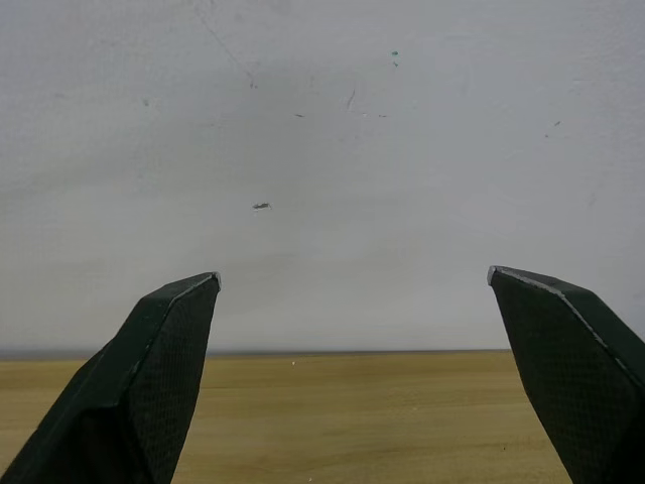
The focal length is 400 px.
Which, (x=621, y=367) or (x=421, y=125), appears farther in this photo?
(x=421, y=125)

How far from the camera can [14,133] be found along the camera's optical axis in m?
0.127

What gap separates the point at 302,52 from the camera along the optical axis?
12.5 cm

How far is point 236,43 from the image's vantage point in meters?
0.122

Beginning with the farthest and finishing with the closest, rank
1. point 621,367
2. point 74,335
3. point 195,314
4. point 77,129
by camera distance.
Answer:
1. point 74,335
2. point 77,129
3. point 195,314
4. point 621,367

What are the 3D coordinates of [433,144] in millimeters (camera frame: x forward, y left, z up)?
(145, -42, 36)

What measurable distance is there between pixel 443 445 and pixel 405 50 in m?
0.155

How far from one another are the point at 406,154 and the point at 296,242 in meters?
0.057

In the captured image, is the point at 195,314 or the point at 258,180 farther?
the point at 258,180

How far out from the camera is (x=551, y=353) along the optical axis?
0.075 m

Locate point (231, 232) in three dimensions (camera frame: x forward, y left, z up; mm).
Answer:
(159, 37, 4)

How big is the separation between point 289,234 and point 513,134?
9.4 centimetres

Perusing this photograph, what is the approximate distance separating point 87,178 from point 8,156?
0.079 feet

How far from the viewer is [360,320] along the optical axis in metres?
0.202

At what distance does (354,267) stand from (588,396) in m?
0.118

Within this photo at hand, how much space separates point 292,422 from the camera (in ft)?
0.523

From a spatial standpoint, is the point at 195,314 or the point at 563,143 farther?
the point at 563,143

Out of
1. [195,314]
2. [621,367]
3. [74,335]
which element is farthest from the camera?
[74,335]

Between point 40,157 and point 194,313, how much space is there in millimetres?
94

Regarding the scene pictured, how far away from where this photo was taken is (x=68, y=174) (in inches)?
5.36

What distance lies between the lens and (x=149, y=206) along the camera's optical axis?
0.147 metres

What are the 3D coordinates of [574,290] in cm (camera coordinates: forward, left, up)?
(7.7, -5.0, -1.0)

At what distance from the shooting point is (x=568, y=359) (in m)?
0.070
